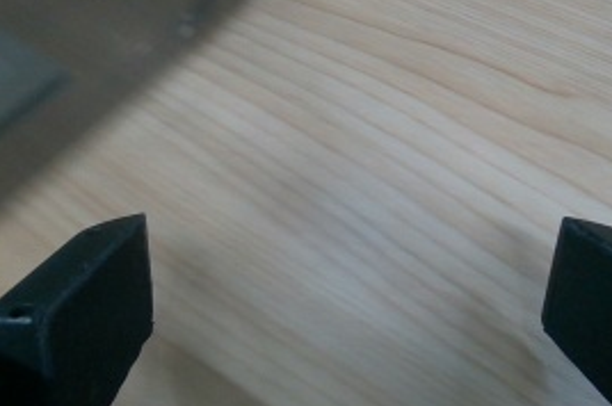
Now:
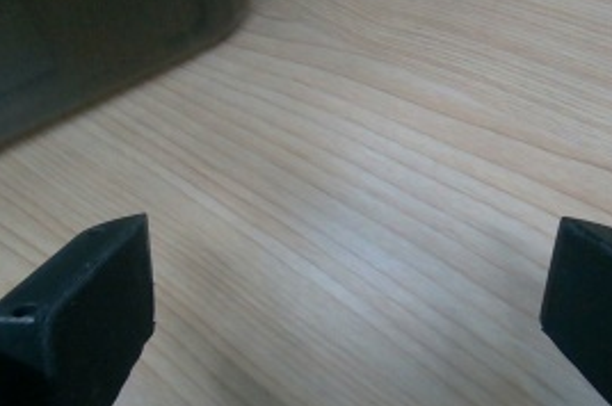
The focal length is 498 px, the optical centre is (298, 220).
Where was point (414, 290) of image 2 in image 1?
[259, 146]
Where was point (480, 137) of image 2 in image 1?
[338, 24]
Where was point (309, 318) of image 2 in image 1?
[162, 170]
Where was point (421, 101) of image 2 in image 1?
out of view
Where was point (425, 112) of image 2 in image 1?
[292, 4]
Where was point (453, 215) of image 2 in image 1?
[303, 86]
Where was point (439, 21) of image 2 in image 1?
out of view
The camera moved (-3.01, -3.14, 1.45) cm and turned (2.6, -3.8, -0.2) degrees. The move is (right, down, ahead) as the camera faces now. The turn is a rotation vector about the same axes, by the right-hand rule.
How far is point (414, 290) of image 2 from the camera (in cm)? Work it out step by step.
Same point in image 1: (259, 146)
Lens distortion: small
Without the rotation = (259, 146) rotated by (-2.6, 3.8, 0.2) degrees = (292, 169)
Shift in x = 292 - 414 = -122 px
Pixels from centre = 292 - 298 = -6 px
Depth = (focal length * move right - pixels from centre * move ahead) / shift = (498 * (-3.01) - (-6) * 1.45) / (-122) = (-1498.98 - (-8.7)) / (-122) = -1490.28 / (-122) = 12.2 cm
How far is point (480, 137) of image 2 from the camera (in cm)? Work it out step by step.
Same point in image 1: (338, 24)
Lens distortion: small
Without the rotation = (338, 24) rotated by (-2.6, 3.8, 0.2) degrees = (371, 48)
Shift in x = 371 - 480 = -109 px
Pixels from centre = 371 - 298 = 73 px
Depth = (focal length * move right - pixels from centre * move ahead) / shift = (498 * (-3.01) - 73 * 1.45) / (-109) = (-1498.98 - 105.85) / (-109) = -1604.83 / (-109) = 14.7 cm
